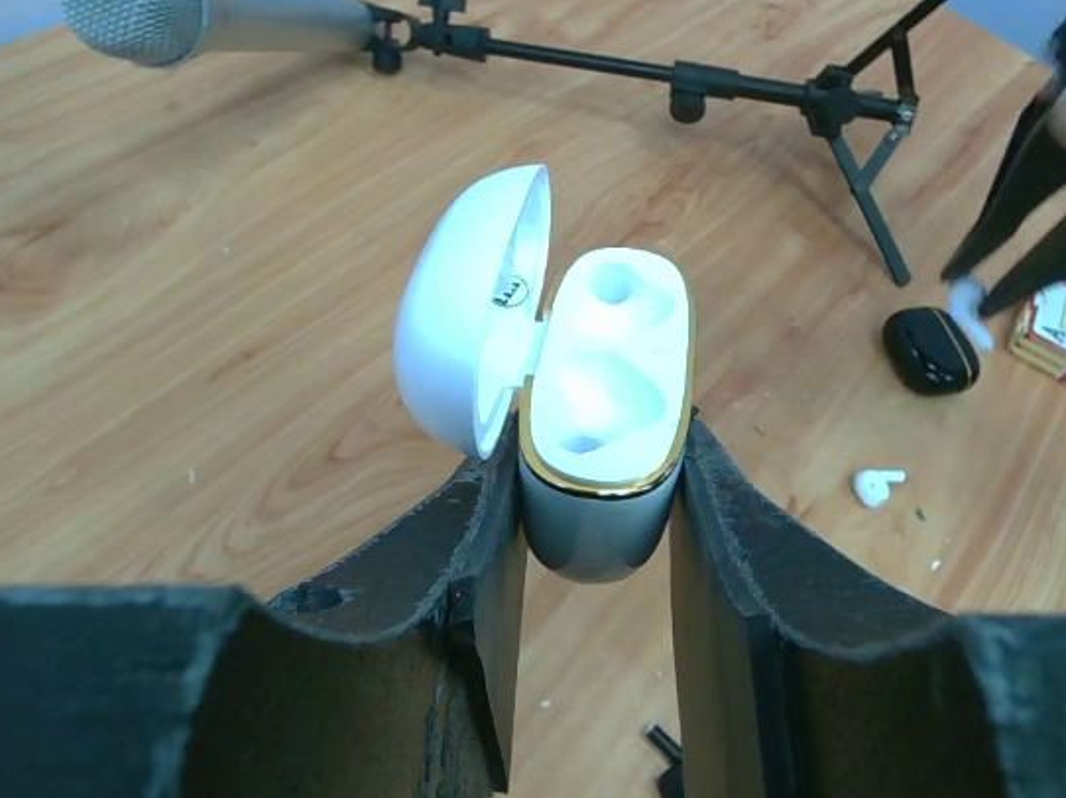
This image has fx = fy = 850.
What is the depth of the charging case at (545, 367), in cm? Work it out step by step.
Actual size ≈ 4.2 cm
Edges: (415, 268), (678, 467)
Apparent size = √((678 − 415)² + (467 − 268)²) = 330 px
Distance from the camera = focal length × actual size ÷ apparent size = 850 × 4.2 ÷ 330 = 10.8 cm
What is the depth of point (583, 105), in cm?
54.9
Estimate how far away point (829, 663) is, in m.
0.046
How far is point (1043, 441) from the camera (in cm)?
45.9
